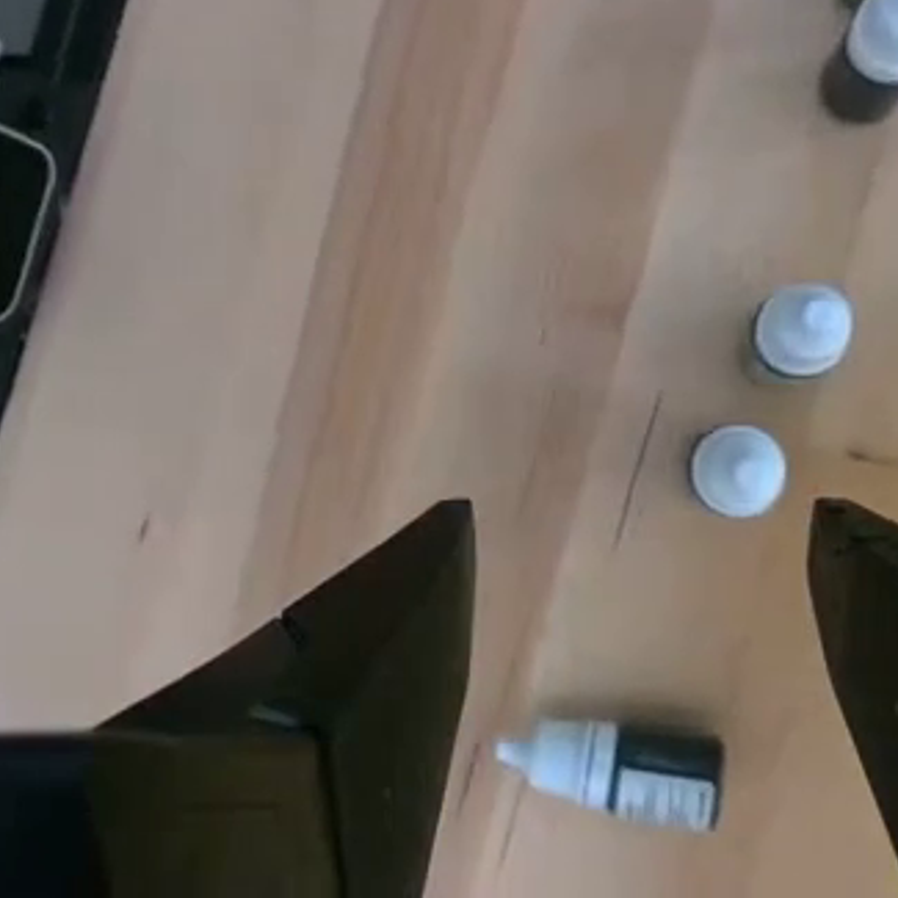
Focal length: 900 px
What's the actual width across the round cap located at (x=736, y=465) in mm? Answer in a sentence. Edge to edge, the round cap located at (x=736, y=465) spans 18 millimetres.
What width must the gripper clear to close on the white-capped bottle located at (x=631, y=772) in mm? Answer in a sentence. Side to side, the width of the white-capped bottle located at (x=631, y=772) is about 17 millimetres.
